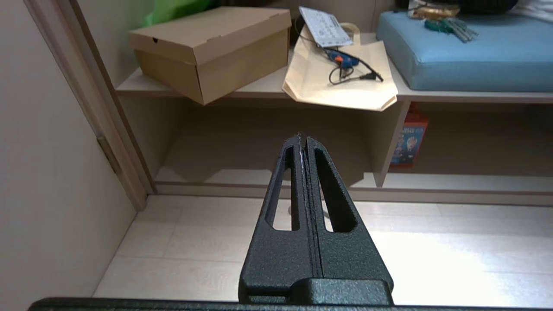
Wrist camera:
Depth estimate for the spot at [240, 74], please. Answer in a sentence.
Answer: It's 0.726 m away.
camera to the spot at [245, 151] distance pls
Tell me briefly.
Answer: Approximately 1.059 m.
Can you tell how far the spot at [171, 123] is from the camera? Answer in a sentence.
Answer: It's 1.079 m away.
